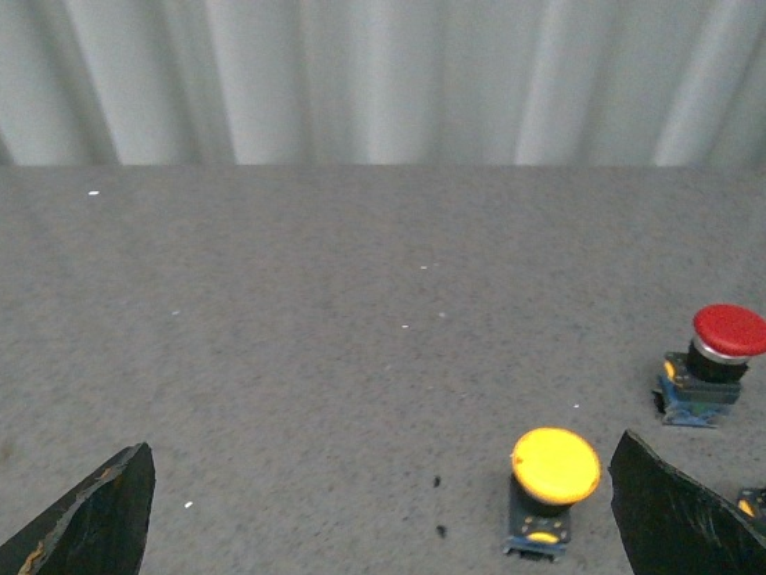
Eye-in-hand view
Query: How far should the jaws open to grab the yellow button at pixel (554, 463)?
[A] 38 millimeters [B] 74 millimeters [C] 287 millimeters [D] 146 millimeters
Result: A
